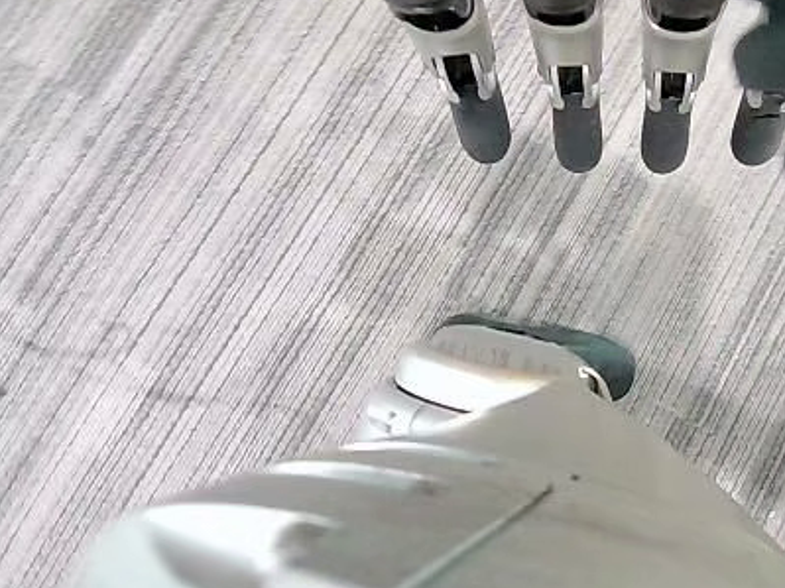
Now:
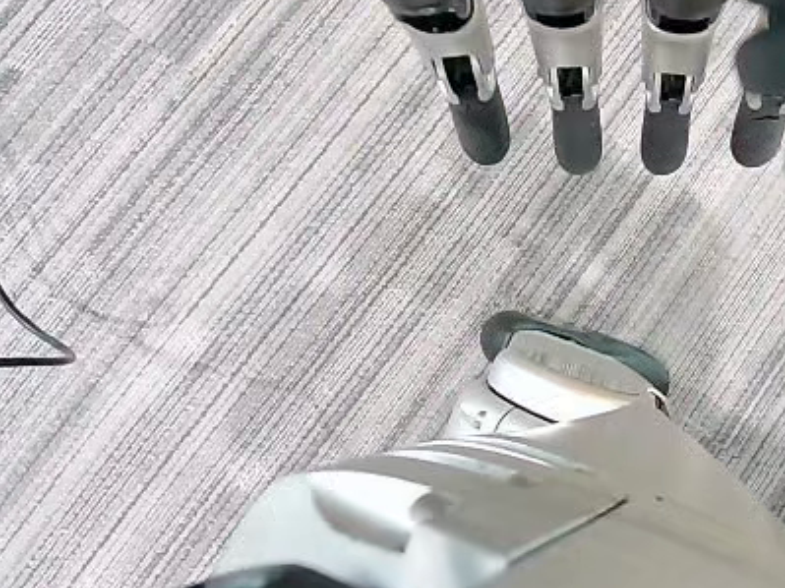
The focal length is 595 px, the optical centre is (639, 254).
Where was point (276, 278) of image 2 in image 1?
[216, 302]
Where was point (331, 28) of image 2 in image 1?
[247, 40]
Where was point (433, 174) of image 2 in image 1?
[369, 179]
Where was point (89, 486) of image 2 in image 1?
[47, 534]
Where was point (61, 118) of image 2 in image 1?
out of view
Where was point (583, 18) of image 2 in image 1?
on the gripper
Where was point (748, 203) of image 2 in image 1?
[697, 177]
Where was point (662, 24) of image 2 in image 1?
on the gripper
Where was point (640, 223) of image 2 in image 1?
[588, 208]
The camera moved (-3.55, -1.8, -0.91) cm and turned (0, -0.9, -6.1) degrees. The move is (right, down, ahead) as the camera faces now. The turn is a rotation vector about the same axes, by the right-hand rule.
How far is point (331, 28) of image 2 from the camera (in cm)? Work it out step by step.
In image 1: (247, 40)
Lens distortion: small
Without the rotation = (247, 40) rotated by (0, 0.9, 6.1) degrees = (285, 3)
Shift in x = 285 − 331 = -46 px
Pixels from centre = 285 − 639 = -354 px
Depth = (focal length × move right − pixels from centre × move ahead) / shift = (595 × (-3.55) − (-354) × (-0.91)) / (-46) = (-2112.25 − 322.14) / (-46) = -2434.39 / (-46) = 52.9 cm
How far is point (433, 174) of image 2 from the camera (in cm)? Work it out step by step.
In image 1: (369, 179)
Lens distortion: small
Without the rotation = (369, 179) rotated by (0, 0.9, 6.1) degrees = (390, 152)
Shift in x = 390 − 433 = -43 px
Pixels from centre = 390 − 639 = -249 px
Depth = (focal length × move right − pixels from centre × move ahead) / shift = (595 × (-3.55) − (-249) × (-0.91)) / (-43) = (-2112.25 − 226.59) / (-43) = -2338.84 / (-43) = 54.4 cm
